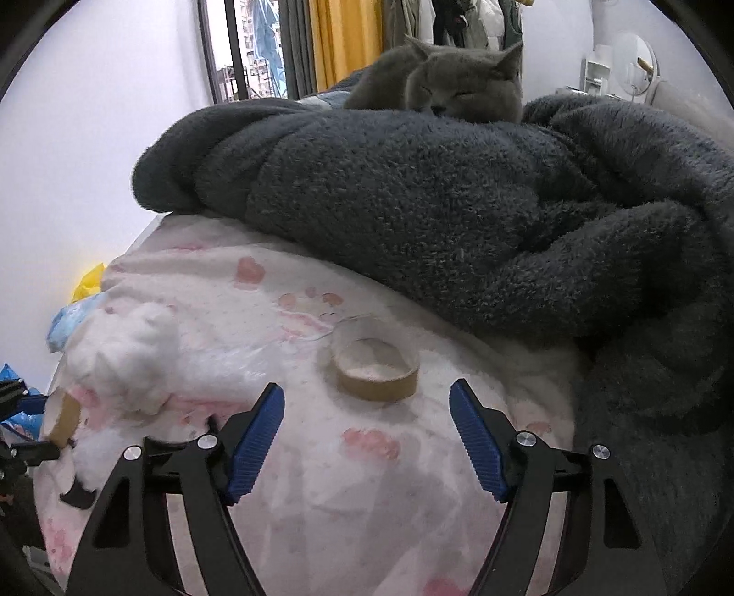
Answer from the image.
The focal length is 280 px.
Q: Find the depth of the grey fleece blanket at (459, 206). [inches]
A: 5.9 in
Q: What is the true 3D distance from the grey fleece blanket at (459, 206) to pixel (209, 151), in inches?
A: 11.1 in
Q: Quick one: depth of pixel (488, 394), in inches?
A: 5.6 in
Q: What's the depth of the grey cat at (464, 87) in this frame, in inches?
A: 6.3 in
Q: Which one's further back, pixel (209, 151) or pixel (321, 292)?
A: Pixel (209, 151)
Q: quick q: pixel (412, 477) farther from cam than pixel (192, 238)?
A: No
Q: So how far away from us is pixel (503, 238) in this picture, in inches?
A: 5.8 in
Q: distance camera pixel (299, 80)
[inches]
A: 50.8 in
